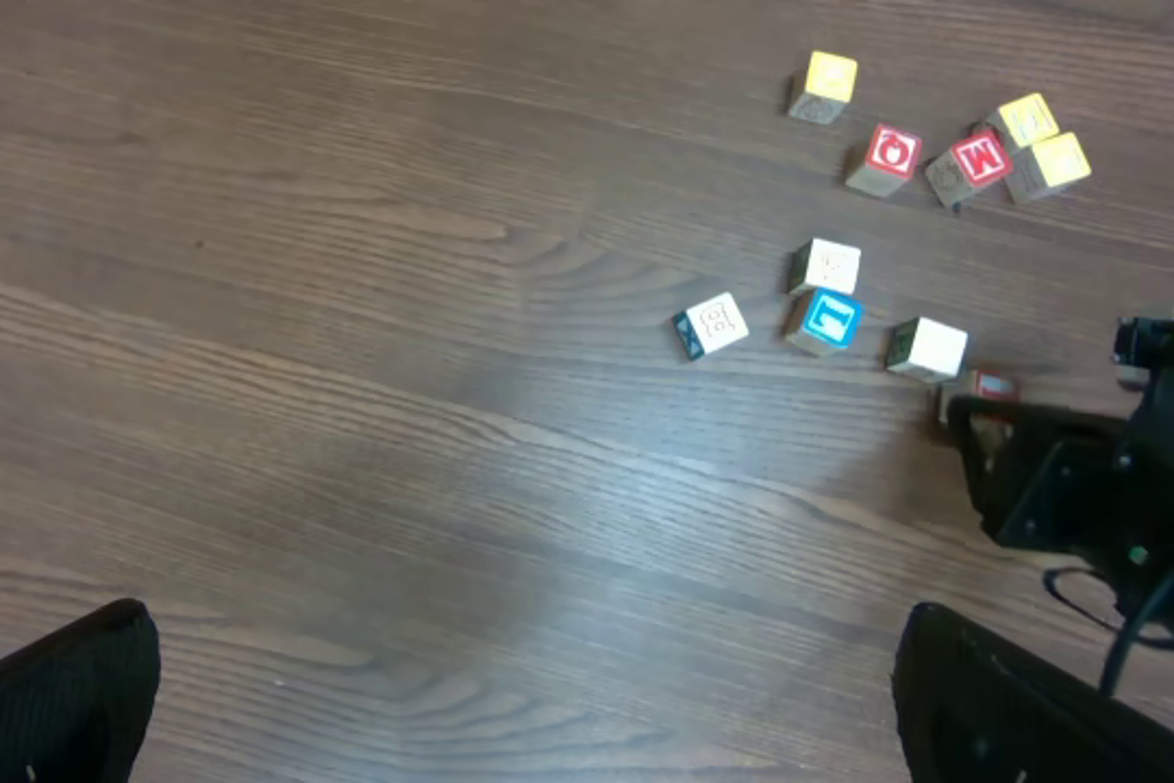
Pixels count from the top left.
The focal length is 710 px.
* **the lettered block at (825, 85) width, estimated (millimetres):** 37
* **3D dist the small pale block at (709, 325) to the whitish block at (825, 259) (millimetres):** 84
* **the whitish block at (825, 259) distance to camera (millimetres):** 435
